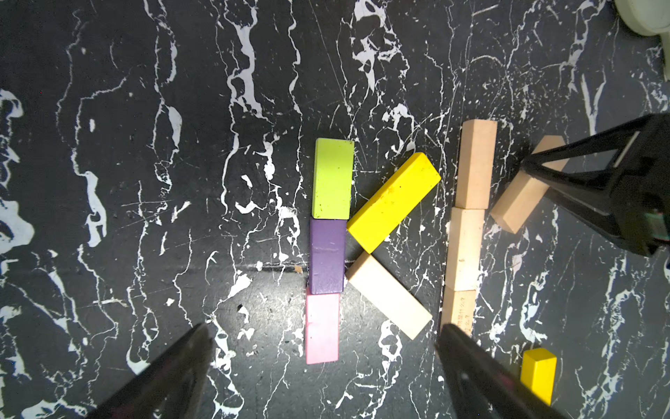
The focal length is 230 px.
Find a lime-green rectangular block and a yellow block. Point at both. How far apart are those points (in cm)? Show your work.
Lime-green rectangular block: pixel (333, 156), depth ≈ 18.7 cm
Yellow block: pixel (410, 184), depth ≈ 20.2 cm
Difference in the image plane ≈ 7.0 cm
Depth difference = 20.2 - 18.7 = 1.5 cm
Total distance = √(difference in the image plane² + depth difference²) = √(7.0² + 1.5²) = 7.2 cm
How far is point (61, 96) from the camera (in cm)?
16.2
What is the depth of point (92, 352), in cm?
18.5
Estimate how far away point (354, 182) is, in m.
0.208
